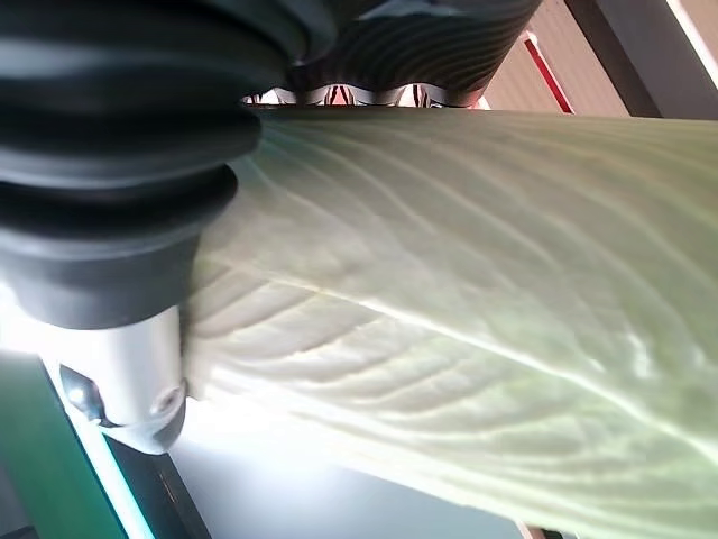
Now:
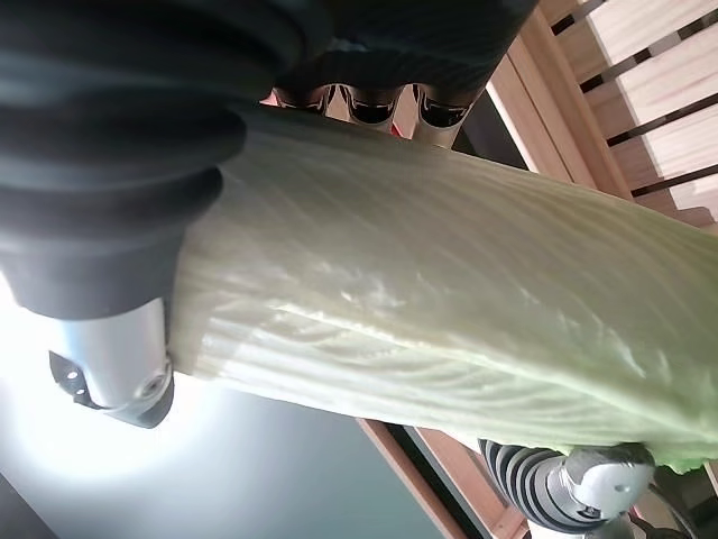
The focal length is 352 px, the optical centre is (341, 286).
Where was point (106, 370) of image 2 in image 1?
on the gripper
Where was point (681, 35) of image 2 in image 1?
out of view
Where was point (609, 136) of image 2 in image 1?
out of view
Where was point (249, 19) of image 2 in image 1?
on the gripper
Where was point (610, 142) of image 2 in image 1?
out of view
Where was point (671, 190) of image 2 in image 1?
out of view
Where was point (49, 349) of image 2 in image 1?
on the gripper
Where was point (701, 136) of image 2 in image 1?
out of view
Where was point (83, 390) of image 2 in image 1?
on the gripper
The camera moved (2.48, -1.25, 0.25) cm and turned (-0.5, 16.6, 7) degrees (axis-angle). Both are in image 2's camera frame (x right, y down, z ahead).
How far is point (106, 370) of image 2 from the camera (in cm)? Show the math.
Match in image 1: it moves with the camera, so can't triangulate
Depth by eye: about 7.8 cm
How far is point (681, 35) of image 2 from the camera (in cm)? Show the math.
Match in image 1: out of view, so can't triangulate
Depth by eye: about 36.3 cm
